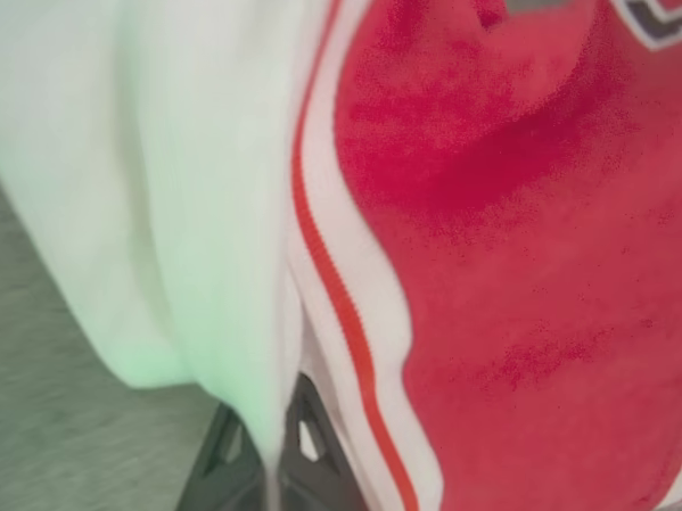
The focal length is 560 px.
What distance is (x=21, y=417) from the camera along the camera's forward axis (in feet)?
0.39

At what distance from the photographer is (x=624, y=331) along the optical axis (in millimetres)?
156

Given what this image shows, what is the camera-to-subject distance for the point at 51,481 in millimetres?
123

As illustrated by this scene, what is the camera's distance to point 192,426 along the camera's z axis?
0.432 ft

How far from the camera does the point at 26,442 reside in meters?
0.12

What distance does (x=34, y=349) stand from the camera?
11.9 cm

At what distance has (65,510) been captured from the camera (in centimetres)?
12.4
